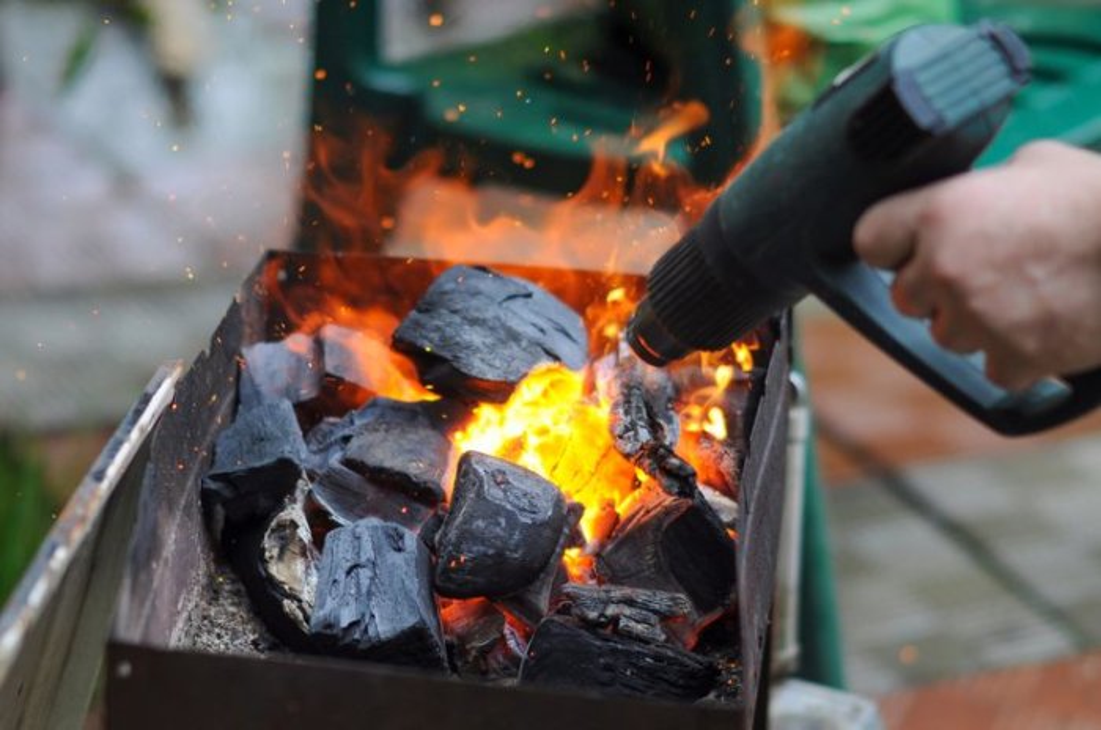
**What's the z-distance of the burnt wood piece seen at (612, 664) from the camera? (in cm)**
96 cm, roughly.

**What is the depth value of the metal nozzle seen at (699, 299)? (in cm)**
The metal nozzle seen at (699, 299) sits about 99 cm away.

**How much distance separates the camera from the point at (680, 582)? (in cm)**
102 cm from the camera.

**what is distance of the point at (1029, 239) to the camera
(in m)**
I'd estimate 0.87 m.

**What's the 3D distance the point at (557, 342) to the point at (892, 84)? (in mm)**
Around 312 mm, point to point.

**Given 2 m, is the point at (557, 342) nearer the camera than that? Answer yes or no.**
Yes.

